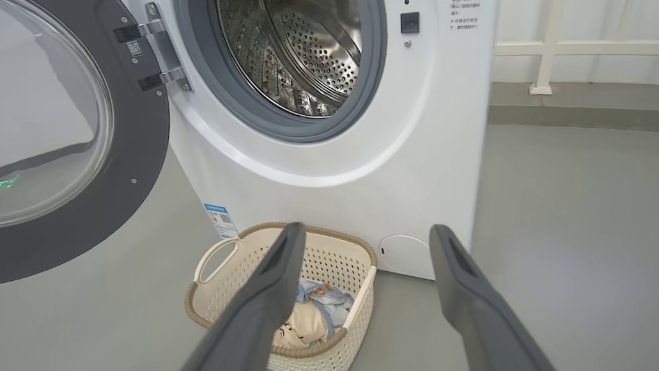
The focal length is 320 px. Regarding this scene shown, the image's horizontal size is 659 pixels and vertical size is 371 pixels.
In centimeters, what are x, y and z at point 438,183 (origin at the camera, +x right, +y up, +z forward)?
(15.2, 0.2, 43.1)

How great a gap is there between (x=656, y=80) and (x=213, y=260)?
138.6cm

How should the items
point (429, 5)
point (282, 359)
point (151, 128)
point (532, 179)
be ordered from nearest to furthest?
1. point (429, 5)
2. point (282, 359)
3. point (151, 128)
4. point (532, 179)

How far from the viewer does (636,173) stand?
2.292 feet

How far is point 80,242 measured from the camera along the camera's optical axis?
0.48 metres

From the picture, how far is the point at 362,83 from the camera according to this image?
16.06 inches

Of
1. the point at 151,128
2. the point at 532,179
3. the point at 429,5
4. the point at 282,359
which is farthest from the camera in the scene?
the point at 532,179

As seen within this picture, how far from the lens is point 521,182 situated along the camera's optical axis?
0.76 meters

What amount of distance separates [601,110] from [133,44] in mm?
1152

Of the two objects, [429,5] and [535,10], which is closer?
[429,5]

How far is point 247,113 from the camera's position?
1.736ft

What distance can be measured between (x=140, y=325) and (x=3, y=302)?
0.43 m

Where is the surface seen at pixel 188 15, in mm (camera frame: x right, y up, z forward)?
(-198, 240, 457)

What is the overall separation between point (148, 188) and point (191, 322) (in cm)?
27.4

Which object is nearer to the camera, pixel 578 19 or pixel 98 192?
pixel 98 192

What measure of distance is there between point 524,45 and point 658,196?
1.892ft

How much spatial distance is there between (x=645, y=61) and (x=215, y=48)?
1258 millimetres

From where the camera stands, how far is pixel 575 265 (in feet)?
1.79

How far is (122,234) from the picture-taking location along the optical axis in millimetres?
909

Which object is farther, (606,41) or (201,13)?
(606,41)

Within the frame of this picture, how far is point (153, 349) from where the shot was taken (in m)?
0.60

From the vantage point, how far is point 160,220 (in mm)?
927

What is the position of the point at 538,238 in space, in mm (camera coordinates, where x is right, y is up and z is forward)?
(427, -110, 610)
